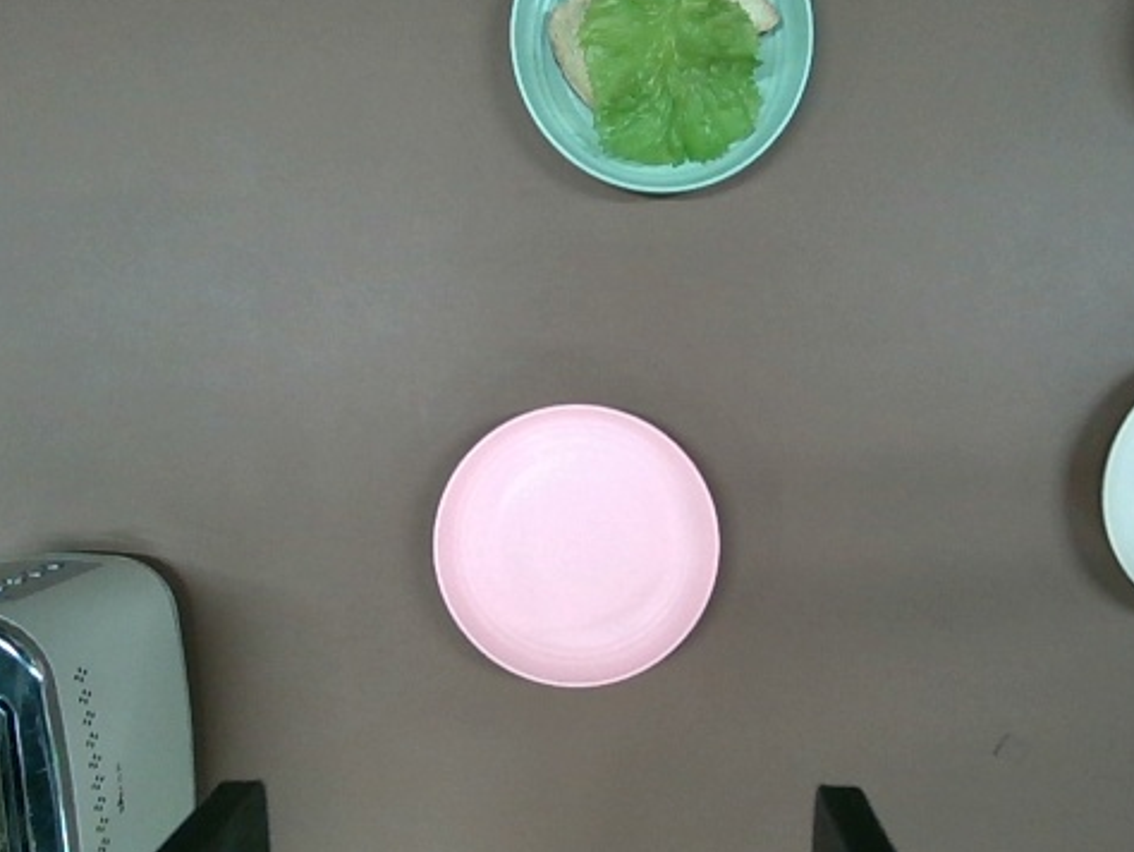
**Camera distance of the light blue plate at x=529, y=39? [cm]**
Close to 61.3 centimetres.

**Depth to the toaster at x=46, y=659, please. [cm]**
The camera is 51.2 centimetres from the toaster at x=46, y=659.

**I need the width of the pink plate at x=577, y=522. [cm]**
Around 20.0 centimetres across.

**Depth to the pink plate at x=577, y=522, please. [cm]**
66.4 centimetres from the camera.

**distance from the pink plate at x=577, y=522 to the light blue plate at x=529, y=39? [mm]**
That's roughly 328 millimetres.

